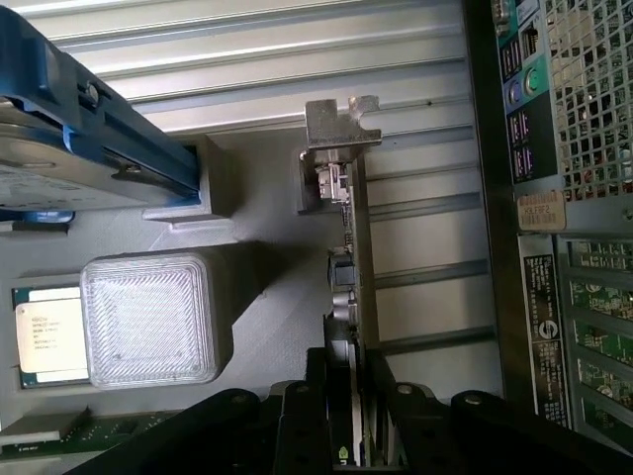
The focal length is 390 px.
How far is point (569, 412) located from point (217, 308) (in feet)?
0.704

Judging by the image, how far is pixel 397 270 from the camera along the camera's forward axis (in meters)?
0.226

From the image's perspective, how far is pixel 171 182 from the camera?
15.7cm

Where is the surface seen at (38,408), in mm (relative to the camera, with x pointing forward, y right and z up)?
(217, -156, -94)

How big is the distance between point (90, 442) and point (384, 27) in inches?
10.91

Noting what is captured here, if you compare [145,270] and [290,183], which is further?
[290,183]

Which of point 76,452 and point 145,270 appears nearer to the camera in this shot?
point 145,270

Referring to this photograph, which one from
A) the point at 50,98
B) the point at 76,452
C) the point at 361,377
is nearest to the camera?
the point at 50,98

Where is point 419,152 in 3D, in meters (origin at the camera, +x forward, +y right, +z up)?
(0.225, 0.060, 0.052)

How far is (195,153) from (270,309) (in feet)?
0.307

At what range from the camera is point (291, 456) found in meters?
0.075

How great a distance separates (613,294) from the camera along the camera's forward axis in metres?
0.205

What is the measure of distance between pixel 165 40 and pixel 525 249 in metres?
0.235

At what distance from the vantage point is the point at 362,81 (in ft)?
0.737

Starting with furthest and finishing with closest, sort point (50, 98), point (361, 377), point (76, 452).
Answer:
1. point (76, 452)
2. point (361, 377)
3. point (50, 98)

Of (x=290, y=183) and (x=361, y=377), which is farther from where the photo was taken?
(x=290, y=183)

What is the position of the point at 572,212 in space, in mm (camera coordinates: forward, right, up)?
(162, 107, 12)

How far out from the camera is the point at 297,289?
0.221 metres

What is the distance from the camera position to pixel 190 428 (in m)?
0.085

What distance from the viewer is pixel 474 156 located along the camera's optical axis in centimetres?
22.5

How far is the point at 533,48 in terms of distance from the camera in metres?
0.175

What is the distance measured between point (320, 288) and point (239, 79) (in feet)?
0.425

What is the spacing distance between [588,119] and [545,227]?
5.3cm
